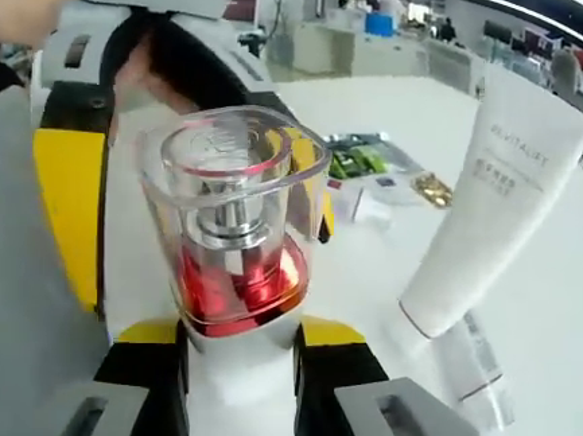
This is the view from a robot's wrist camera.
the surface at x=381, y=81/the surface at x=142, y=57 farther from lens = the surface at x=381, y=81
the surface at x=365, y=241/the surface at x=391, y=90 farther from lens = the surface at x=391, y=90
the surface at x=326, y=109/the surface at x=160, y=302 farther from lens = the surface at x=326, y=109
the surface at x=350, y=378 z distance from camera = 7 centimetres
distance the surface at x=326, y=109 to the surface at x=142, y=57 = 47 centimetres
